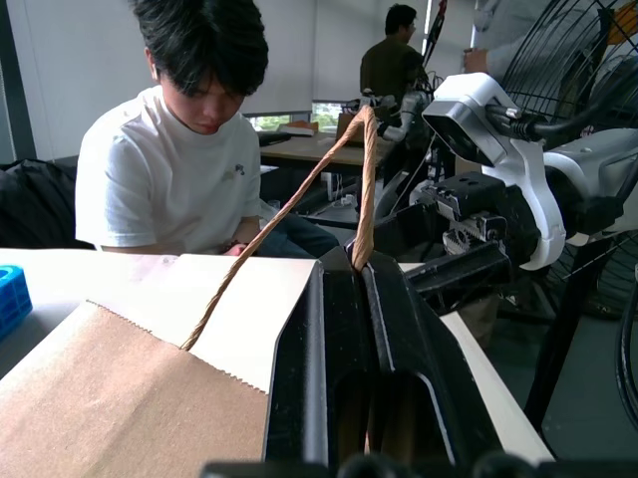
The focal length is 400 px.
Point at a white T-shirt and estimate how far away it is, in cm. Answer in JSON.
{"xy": [174, 179], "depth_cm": 83.3}
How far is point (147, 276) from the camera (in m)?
0.545
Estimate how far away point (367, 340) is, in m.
0.065
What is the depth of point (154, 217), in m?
0.826
